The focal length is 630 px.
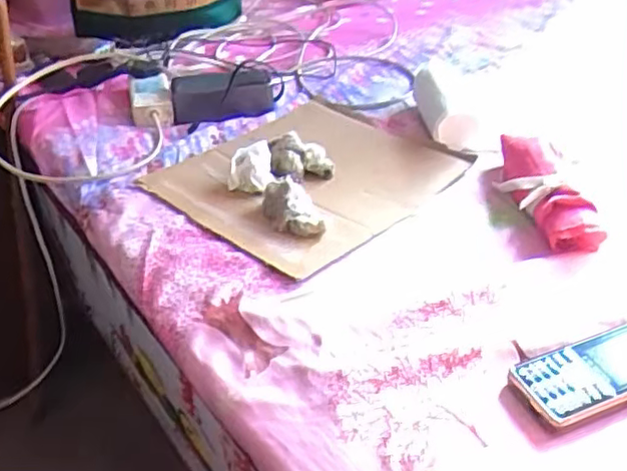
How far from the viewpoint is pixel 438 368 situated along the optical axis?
0.475 m

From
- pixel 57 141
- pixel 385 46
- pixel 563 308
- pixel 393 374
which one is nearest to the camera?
pixel 393 374

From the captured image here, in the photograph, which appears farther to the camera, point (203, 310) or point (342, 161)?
point (342, 161)

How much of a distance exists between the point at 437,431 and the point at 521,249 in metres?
0.236

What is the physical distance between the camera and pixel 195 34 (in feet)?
3.447

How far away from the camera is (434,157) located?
2.497 ft

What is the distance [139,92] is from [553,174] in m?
0.526

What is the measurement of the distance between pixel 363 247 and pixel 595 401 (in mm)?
244

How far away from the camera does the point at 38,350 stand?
1.148m

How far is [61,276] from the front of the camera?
1066mm

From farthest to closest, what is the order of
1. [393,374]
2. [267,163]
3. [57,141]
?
1. [57,141]
2. [267,163]
3. [393,374]

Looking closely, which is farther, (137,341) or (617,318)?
(137,341)

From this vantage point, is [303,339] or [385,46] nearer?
[303,339]

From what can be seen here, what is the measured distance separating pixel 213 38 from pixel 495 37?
19.67 inches

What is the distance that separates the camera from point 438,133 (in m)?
0.750

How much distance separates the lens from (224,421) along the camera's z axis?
470mm

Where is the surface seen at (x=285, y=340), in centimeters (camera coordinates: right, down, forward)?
(-2.2, 8.3, 50.5)

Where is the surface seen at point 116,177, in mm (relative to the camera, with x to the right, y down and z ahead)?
(-217, -64, 700)

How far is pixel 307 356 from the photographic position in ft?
1.607

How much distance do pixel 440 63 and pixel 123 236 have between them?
61.8 cm

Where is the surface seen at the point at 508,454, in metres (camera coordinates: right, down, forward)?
(0.130, 0.146, 0.424)

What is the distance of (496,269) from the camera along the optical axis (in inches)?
22.55

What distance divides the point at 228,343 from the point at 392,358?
13.2 centimetres
